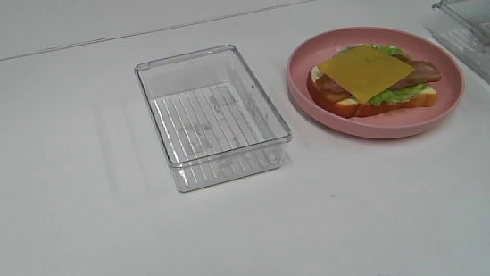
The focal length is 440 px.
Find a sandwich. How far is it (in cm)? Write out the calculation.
Position in the image: (369, 79)
Edge pixels: (307, 89), (436, 69)
Apparent size = √((436 - 307)² + (89 - 69)²) = 131 px
Physical size ≈ 15.6 cm
Distance = focal length × physical size / apparent size = 440 × 15.6 / 131 = 52.4 cm
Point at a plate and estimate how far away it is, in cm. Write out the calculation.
Position in the image: (403, 122)
Edge pixels: (287, 82), (463, 82)
Apparent size = 463 - 287 = 176 px
Physical size ≈ 20.5 cm
Distance = focal length × physical size / apparent size = 440 × 20.5 / 176 = 51.2 cm
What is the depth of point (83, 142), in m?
0.53
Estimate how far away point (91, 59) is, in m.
0.65
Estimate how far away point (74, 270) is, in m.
0.42
